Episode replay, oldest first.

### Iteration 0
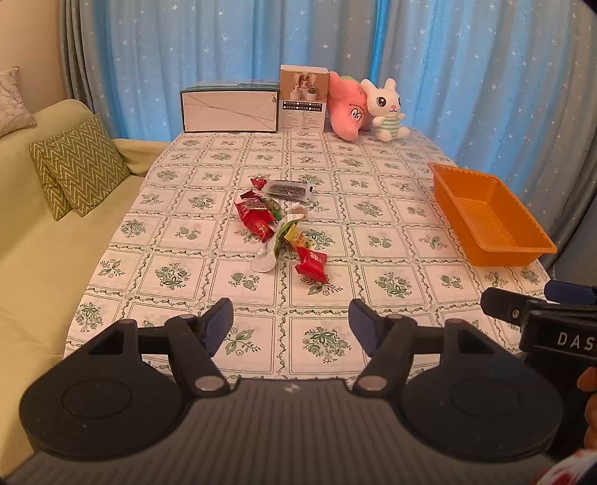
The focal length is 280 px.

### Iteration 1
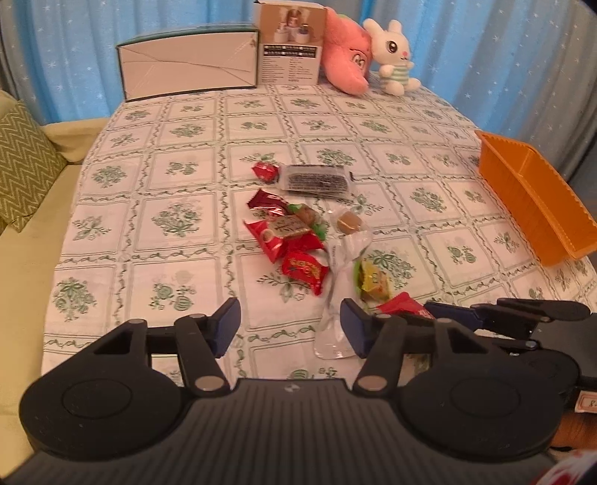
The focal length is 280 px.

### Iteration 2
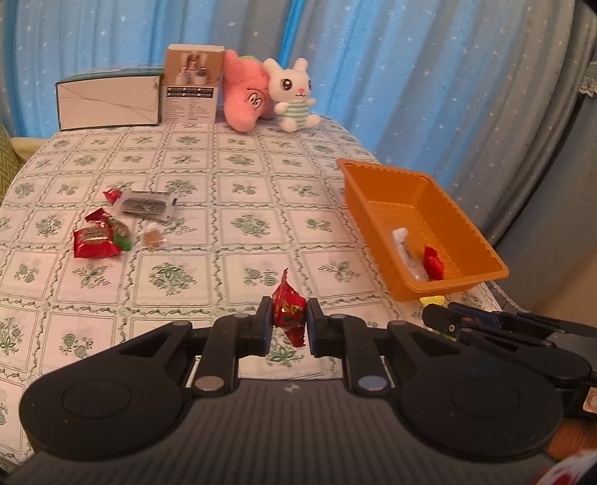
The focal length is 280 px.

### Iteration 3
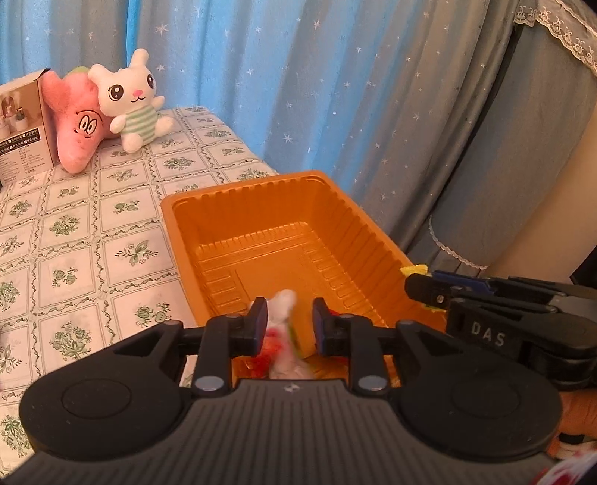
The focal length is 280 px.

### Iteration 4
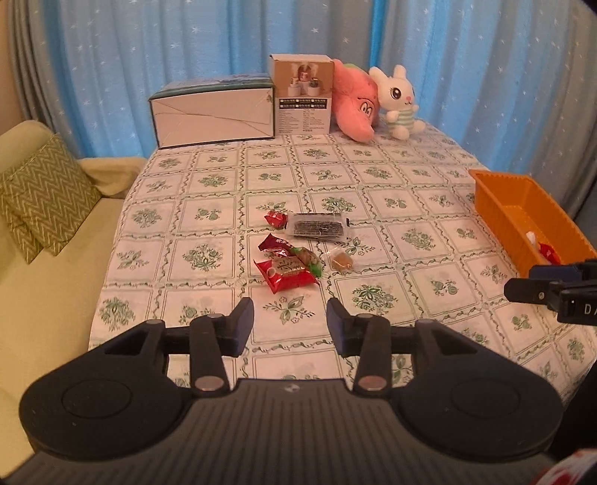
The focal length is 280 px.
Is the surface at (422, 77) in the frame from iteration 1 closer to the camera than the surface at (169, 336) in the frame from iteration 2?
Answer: no
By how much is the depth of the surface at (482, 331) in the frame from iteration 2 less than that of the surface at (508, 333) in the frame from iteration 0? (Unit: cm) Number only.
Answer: 16.5
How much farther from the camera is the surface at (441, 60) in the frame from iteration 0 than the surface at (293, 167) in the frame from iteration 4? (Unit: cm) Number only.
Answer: 25.5
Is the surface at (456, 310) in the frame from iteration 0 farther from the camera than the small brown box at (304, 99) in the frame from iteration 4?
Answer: no
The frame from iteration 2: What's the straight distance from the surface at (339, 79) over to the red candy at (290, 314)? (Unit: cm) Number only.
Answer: 89.0
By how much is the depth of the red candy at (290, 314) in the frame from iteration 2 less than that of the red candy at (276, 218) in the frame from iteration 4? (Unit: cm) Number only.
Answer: 24.8
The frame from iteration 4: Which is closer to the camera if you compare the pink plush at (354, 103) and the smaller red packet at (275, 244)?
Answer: smaller red packet
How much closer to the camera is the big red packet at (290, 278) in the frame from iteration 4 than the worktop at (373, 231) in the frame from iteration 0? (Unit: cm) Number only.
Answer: 15.0
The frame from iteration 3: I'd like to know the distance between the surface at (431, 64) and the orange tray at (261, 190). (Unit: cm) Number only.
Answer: 86.6
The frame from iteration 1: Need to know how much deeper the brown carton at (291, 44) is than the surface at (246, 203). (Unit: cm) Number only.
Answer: 19.6
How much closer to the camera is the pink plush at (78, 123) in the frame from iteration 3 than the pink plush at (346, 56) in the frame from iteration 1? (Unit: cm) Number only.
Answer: 13.7
